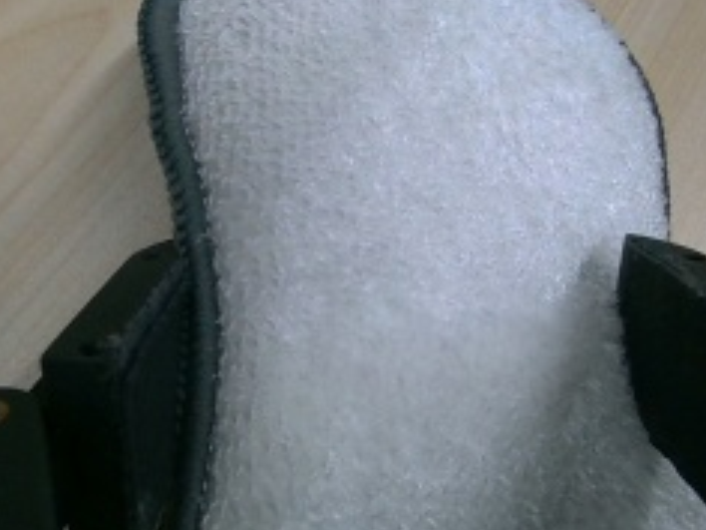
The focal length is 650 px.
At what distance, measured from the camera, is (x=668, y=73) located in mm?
145

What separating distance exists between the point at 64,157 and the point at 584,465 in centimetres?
10.2

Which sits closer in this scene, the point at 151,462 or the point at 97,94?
the point at 151,462

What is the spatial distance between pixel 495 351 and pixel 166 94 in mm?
61

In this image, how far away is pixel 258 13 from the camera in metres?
0.10

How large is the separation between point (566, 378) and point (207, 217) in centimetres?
5.5

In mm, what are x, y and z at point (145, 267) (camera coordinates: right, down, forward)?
(-27, 0, 84)

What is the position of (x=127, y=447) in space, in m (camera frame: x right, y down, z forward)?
(-0.023, 0.018, 0.066)

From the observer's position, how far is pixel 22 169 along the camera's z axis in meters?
0.12

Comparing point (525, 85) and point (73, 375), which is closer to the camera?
point (73, 375)

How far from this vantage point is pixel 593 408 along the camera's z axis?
90mm

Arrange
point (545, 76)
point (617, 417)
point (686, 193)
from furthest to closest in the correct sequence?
point (686, 193), point (545, 76), point (617, 417)

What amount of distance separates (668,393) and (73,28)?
12.5cm

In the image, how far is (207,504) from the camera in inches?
3.09

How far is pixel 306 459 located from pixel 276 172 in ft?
0.13

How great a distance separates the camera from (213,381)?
8.4 centimetres

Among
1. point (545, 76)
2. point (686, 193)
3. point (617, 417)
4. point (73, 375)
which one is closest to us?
point (73, 375)

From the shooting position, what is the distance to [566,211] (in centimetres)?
10.1

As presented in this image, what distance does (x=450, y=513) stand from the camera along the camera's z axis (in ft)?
0.27

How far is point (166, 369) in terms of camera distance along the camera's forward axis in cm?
7.8

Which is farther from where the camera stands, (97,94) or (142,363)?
(97,94)

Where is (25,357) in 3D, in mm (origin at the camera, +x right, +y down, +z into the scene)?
(-54, 15, 107)

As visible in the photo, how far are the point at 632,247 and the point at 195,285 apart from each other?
0.06 meters
